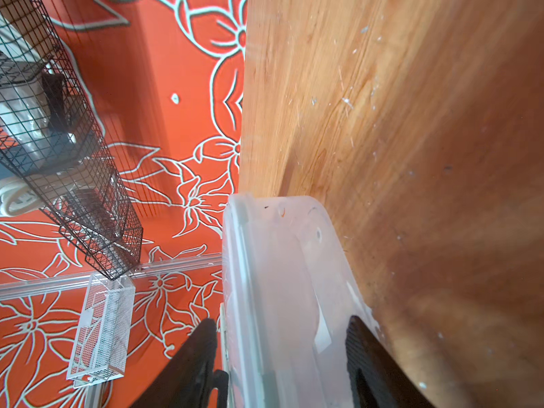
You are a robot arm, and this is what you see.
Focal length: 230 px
### Not the pixel distance, the real one: how far is point 50,344 from point 147,47? Tell me briefly.
Straight-line distance, point 50,344 to point 147,47: 85.5cm.

### Is point 488,26 less than 14cm out from the lens? Reply YES or NO.
YES

### Let me check the distance from point 495,369 to point 325,107. Answer in a sentence.
In the real scene, point 495,369 and point 325,107 are separated by 13.6cm, point to point.

